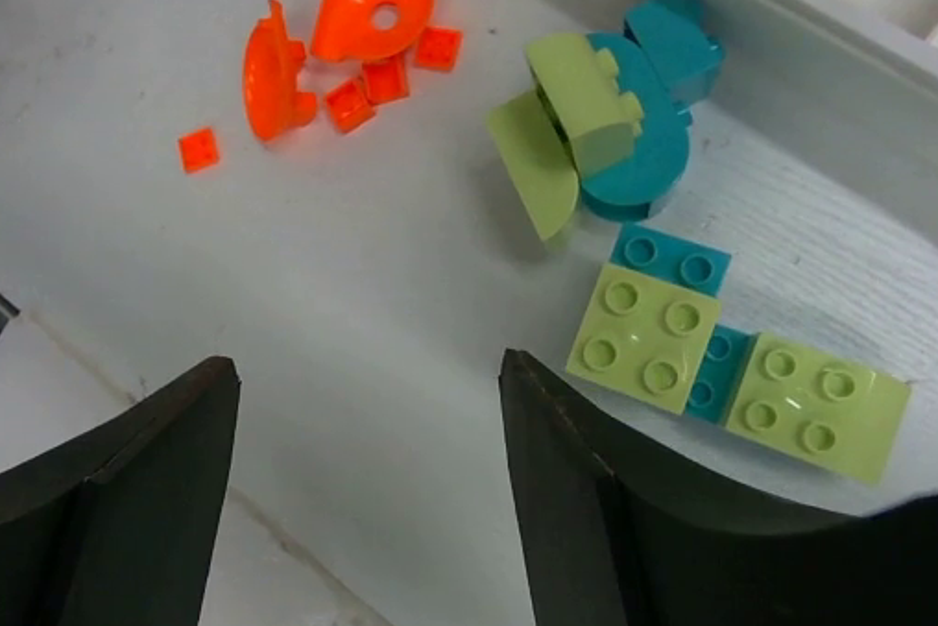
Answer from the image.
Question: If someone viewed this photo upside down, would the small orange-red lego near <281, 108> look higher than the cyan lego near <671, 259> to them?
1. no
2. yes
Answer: 1. no

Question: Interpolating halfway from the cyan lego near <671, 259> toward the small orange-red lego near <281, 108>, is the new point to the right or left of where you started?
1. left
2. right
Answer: 1. left

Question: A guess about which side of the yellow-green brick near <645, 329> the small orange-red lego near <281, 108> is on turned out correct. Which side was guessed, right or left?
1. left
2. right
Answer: 1. left

